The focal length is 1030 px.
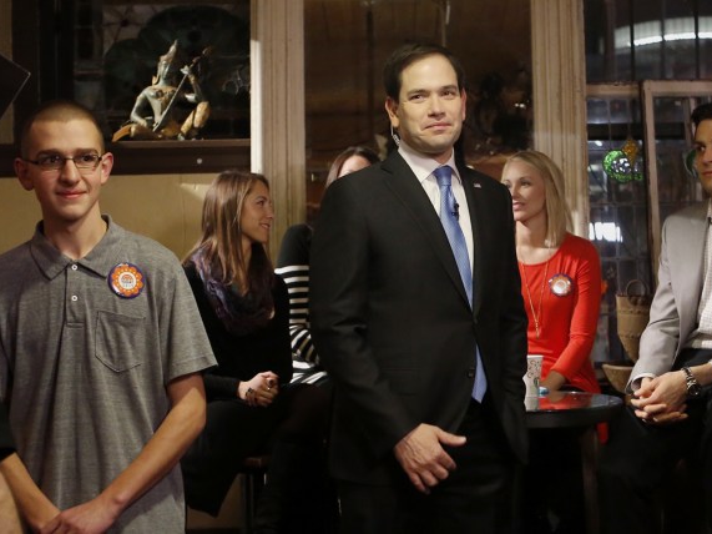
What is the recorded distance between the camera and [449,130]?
2450mm

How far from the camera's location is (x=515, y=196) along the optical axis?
392 centimetres

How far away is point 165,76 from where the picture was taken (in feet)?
17.1

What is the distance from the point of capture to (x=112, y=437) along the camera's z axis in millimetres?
2084

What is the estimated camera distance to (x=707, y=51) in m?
5.54

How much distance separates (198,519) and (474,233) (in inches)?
116

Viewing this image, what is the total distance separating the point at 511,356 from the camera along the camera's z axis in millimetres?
2531

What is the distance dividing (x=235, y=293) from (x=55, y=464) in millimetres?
1779

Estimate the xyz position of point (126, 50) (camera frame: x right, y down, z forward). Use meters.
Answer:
(-1.19, -1.12, 5.38)

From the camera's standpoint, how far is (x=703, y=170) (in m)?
3.30

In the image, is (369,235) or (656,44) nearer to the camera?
(369,235)

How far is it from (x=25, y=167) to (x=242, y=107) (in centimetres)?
311

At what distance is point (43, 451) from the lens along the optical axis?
81.8 inches

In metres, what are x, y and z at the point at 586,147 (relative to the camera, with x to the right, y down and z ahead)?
(1.16, -0.60, 5.13)

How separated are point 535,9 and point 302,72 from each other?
123 centimetres

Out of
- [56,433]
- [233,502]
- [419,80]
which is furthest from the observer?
[233,502]

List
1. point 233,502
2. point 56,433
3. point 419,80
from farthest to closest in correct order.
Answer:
point 233,502 > point 419,80 > point 56,433

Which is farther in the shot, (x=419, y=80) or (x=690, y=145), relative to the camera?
(x=690, y=145)

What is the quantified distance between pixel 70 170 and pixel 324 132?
3.05 metres

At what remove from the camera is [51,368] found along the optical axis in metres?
2.08

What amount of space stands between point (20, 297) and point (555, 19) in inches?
147

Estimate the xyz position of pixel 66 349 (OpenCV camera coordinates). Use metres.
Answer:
(-0.58, 0.17, 2.08)
